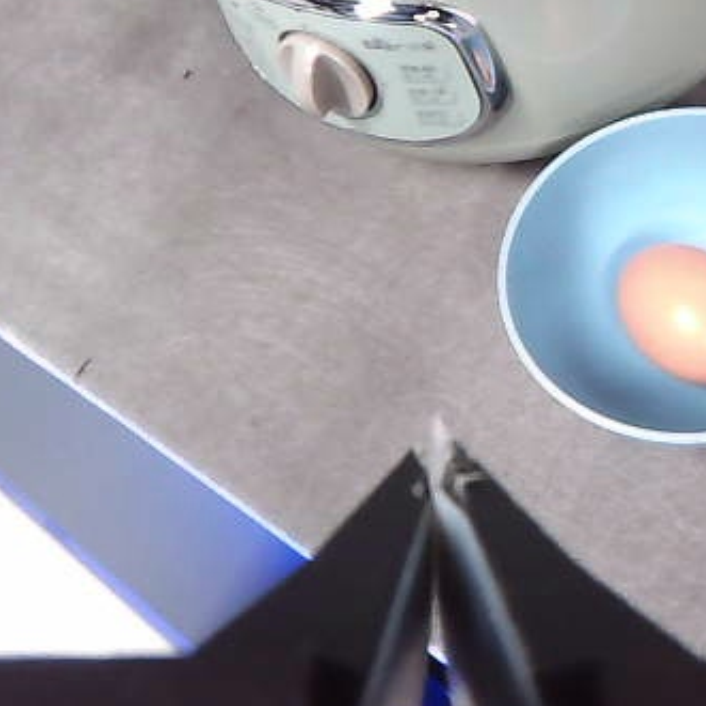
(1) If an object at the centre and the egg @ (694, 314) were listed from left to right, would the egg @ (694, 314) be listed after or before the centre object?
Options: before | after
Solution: after
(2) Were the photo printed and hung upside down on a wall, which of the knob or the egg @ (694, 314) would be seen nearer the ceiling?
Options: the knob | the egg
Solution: the egg
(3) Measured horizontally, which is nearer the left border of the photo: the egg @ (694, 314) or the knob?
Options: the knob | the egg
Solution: the knob
